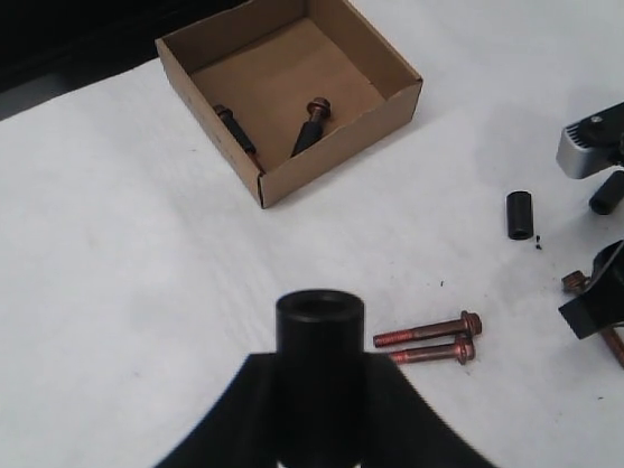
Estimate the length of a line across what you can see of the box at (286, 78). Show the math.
True size ≈ 15.0 cm
Endpoints: (204, 129), (371, 27)
Apparent size = √((371 − 204)² + (129 − 27)²) = 196 px
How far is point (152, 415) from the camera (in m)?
0.352
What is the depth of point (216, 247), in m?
0.400
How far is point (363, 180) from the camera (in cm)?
42.4
